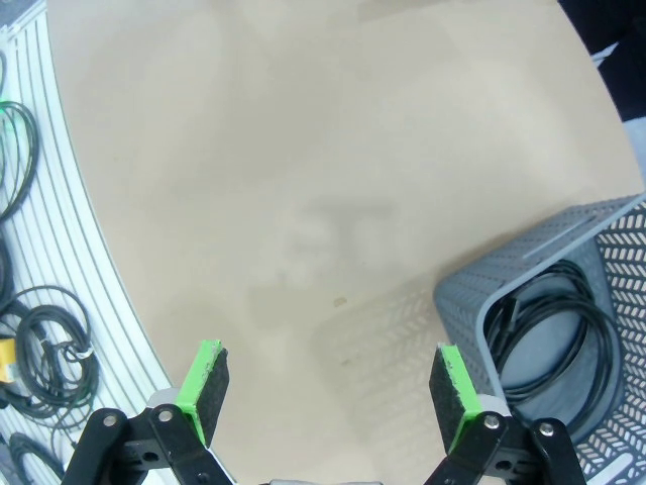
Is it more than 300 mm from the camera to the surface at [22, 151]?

Yes

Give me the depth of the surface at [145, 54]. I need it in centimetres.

Approx. 31.9 cm

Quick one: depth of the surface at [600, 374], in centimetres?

Approx. 30.8 cm

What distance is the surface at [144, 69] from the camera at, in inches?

Approx. 12.6 in

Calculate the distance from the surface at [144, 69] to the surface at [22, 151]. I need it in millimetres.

Approx. 363 mm

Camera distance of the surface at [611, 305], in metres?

Approx. 0.329 m

